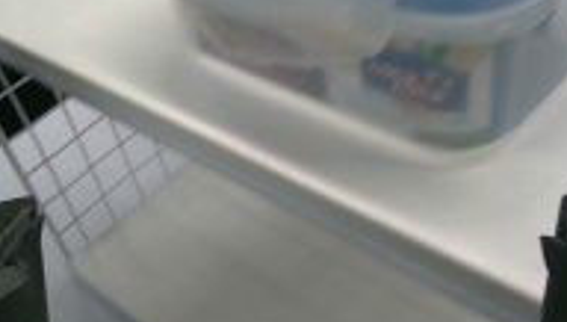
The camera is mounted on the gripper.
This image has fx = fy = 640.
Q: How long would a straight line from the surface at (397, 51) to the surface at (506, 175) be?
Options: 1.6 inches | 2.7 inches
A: 1.6 inches
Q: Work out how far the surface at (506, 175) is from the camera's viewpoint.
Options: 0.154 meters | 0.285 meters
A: 0.154 meters
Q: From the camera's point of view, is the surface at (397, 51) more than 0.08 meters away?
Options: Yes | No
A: Yes
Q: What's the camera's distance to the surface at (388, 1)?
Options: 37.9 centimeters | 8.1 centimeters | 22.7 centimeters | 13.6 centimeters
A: 13.6 centimeters
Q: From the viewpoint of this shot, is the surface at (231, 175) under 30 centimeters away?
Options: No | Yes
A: Yes
